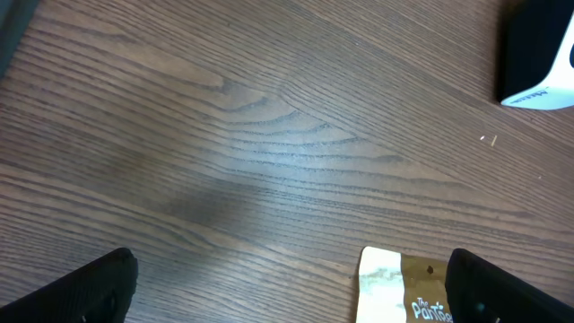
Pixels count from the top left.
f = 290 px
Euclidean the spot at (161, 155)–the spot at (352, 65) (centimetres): 19
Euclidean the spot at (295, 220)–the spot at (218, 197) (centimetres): 7
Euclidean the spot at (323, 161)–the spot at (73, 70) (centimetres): 22
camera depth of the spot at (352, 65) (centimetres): 28
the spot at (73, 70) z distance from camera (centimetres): 22
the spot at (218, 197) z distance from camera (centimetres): 25
